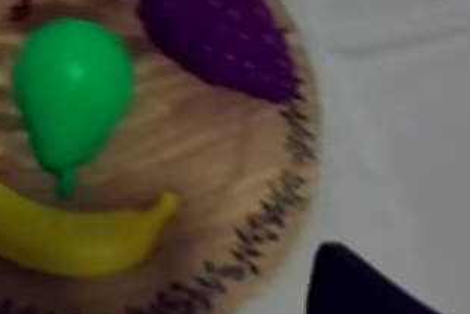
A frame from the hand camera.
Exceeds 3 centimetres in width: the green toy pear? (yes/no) yes
